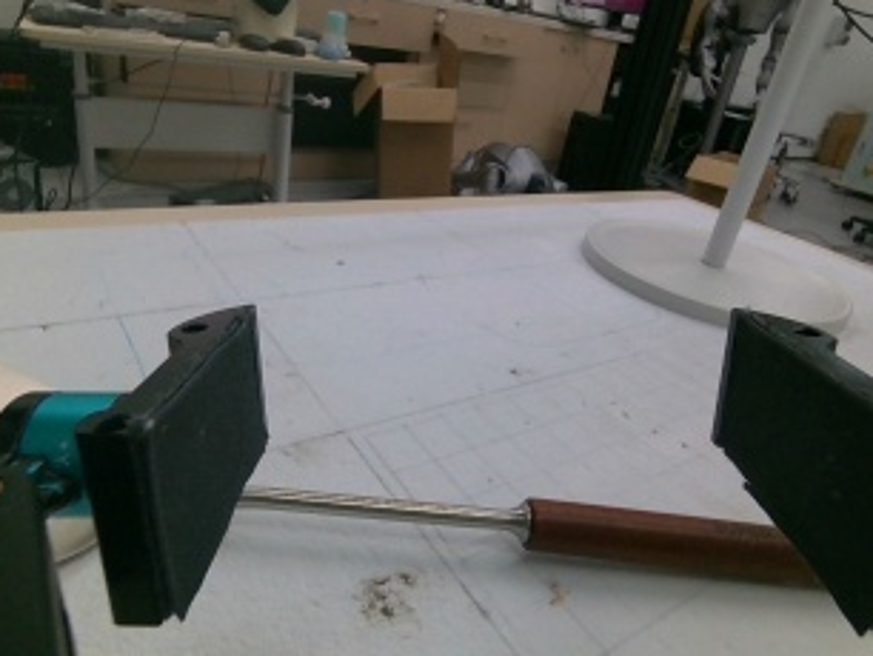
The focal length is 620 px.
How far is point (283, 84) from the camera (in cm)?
198.3
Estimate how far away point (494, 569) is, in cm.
20.4
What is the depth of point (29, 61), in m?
2.24
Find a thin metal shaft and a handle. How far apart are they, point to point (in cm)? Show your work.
Thin metal shaft: pixel (261, 497), depth ≈ 20.1 cm
Handle: pixel (663, 540), depth ≈ 20.8 cm
Gap in the image plane ≈ 13.5 cm
Depth gap = 20.8 − 20.1 = 0.7 cm
Distance = √(gap in the image plane² + depth gap²) = √(13.5² + 0.7²) = 13.5 cm
